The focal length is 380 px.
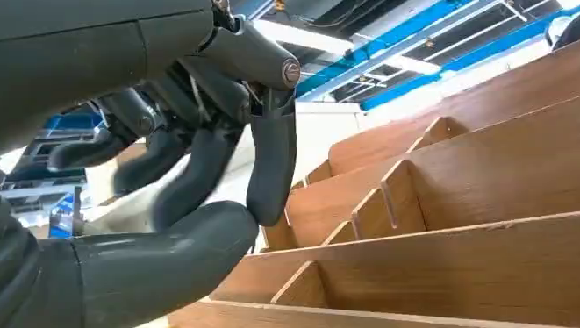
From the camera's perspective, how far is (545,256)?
9.2 cm

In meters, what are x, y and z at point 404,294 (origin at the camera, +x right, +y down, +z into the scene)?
(0.037, 0.042, 0.121)

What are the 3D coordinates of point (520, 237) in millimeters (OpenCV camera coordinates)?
(57, 18, 95)

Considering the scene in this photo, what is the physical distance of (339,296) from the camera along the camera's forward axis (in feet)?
0.456

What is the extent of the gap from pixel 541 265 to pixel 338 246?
60 millimetres

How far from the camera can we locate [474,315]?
10.8 cm

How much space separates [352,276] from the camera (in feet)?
0.436

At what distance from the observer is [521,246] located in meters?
0.095

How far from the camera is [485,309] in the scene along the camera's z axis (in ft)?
0.346

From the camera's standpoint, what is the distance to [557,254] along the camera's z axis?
9.0 cm

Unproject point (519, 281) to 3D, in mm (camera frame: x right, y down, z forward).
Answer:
(59, 30, 98)

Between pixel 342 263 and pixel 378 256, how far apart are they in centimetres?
1.6

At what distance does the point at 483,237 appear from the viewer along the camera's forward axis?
100 millimetres

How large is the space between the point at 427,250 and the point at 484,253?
15mm

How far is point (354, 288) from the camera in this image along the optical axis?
0.134 metres

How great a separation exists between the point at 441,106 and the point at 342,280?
0.441ft
